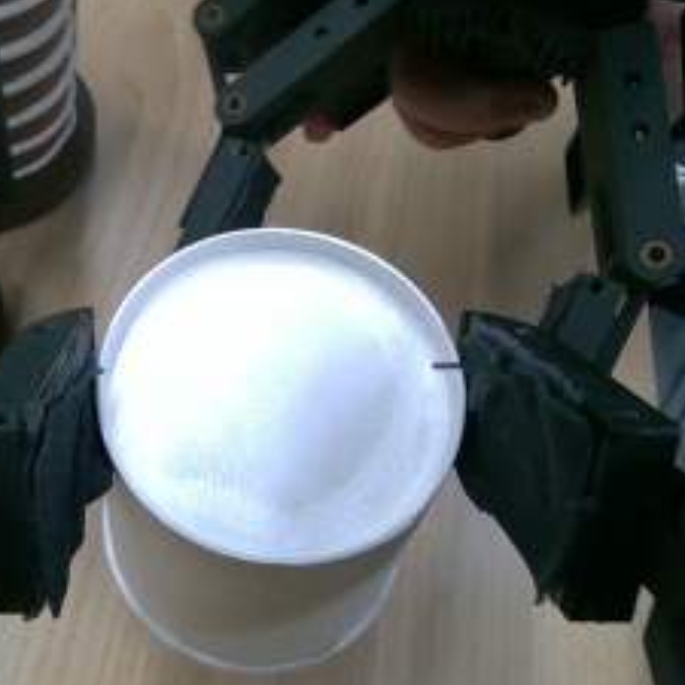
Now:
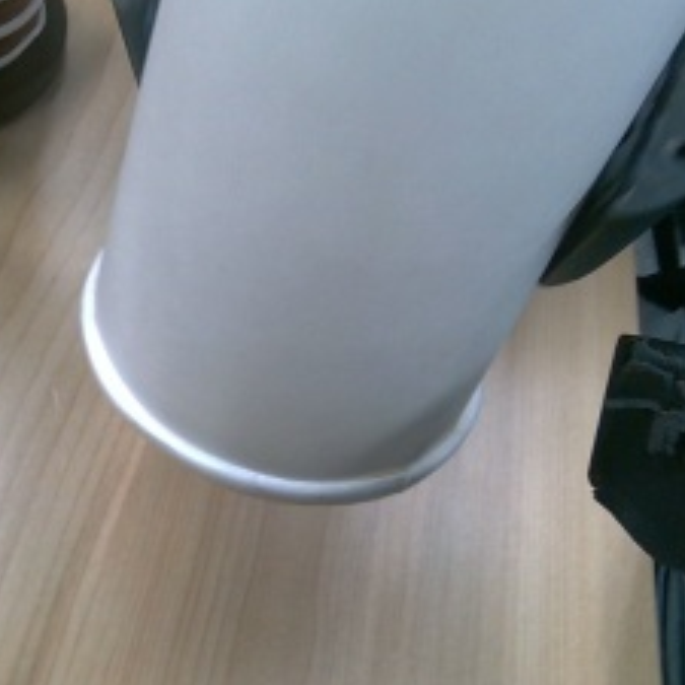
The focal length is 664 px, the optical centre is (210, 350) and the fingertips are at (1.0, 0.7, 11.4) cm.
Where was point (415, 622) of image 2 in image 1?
[447, 641]
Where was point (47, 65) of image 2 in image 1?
[80, 157]
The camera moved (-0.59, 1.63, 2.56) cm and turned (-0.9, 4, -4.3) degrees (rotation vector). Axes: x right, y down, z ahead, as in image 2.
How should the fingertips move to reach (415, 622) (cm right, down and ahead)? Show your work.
Match in image 1: (447, 641)
Lens distortion: small
With the camera's turn undone = (447, 641) rotated by (0.9, -4, 4.3) degrees = (373, 637)
Shift in x = 373 - 415 = -42 px
Pixels from centre = 373 - 210 = 163 px
Depth = (focal length * move right - pixels from centre * move ahead) / shift = (664 * (-0.59) - 163 * 2.56) / (-42) = (-391.76 - 417.28) / (-42) = -809.04 / (-42) = 19.3 cm
Right of the camera = (x - centre x) * depth / focal length = (415 - 210) * 19.3 / 664 = 6.0 cm
Down from the camera = (y - centre y) * depth / focal length = (622 - 350) * 19.3 / 664 = 7.9 cm
Offset = (right, down, depth) - fingertips = (6.0, 7.9, 19.3) - (1.0, 0.7, 11.4) = (5.0, 7.2, 7.9) cm
Between the fingers? no
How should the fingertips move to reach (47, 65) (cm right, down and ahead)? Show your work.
Match in image 1: (80, 157)
Lens distortion: small
With the camera's turn undone = (80, 157) rotated by (0.9, -4, 4.3) degrees = (46, 131)
Shift in y = 131 - 65 = 66 px
Pixels from centre = 131 - 350 = -219 px
Depth = (focal length * move down - pixels from centre * move ahead) / shift = (664 * 1.63 - (-219) * 2.56) / 66 = (1082.32 - (-560.64)) / 66 = 1642.96 / 66 = 24.9 cm
Right of the camera = (x - centre x) * depth / focal length = (47 - 210) * 24.9 / 664 = -6.1 cm
Down from the camera = (y - centre y) * depth / focal length = (65 - 350) * 24.9 / 664 = -10.7 cm
Offset = (right, down, depth) - fingertips = (-6.1, -10.7, 24.9) - (1.0, 0.7, 11.4) = (-7.1, -11.4, 13.5) cm
Between the fingers? no
